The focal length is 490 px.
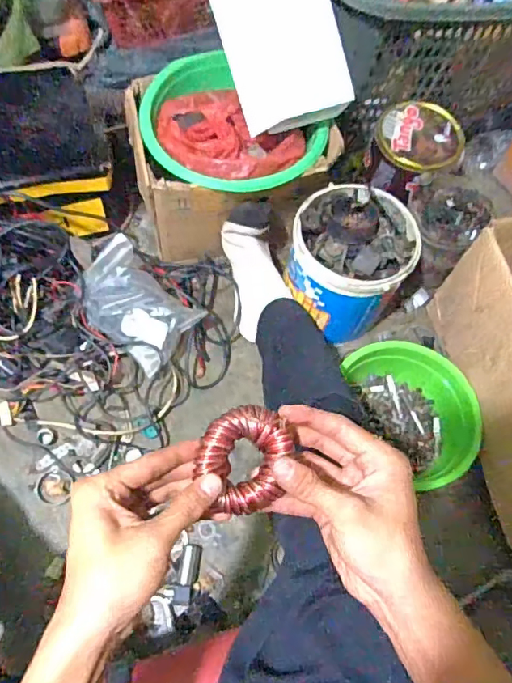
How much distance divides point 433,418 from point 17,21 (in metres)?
0.846

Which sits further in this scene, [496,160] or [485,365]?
[496,160]

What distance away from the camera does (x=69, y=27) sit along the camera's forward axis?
78.2 cm

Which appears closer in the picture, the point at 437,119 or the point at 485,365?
the point at 485,365

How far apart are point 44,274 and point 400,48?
662 millimetres

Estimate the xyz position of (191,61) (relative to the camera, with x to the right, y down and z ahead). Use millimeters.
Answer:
(-99, -415, 775)

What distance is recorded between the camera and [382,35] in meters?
0.819

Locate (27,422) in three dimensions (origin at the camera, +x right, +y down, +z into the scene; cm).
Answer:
(-35.9, 12.8, 74.3)

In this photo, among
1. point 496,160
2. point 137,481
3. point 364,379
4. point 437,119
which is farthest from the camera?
point 496,160

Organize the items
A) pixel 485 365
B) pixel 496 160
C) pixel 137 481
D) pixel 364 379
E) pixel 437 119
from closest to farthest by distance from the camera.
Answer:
1. pixel 137 481
2. pixel 485 365
3. pixel 364 379
4. pixel 437 119
5. pixel 496 160

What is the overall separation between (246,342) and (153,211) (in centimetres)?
25.4

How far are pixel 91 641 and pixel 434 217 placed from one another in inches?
31.34

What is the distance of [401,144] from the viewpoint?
881 mm

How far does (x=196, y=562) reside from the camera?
66.9 cm

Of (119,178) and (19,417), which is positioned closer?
(19,417)

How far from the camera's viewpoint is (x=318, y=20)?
73.6 cm

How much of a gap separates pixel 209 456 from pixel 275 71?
622 millimetres

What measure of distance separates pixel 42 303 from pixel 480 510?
0.716 meters

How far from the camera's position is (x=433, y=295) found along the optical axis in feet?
2.897

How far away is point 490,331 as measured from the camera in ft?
2.373

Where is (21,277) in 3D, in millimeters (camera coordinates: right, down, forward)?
(-347, -92, 717)

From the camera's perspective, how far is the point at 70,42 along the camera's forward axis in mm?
787

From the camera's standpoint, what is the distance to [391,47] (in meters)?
0.832
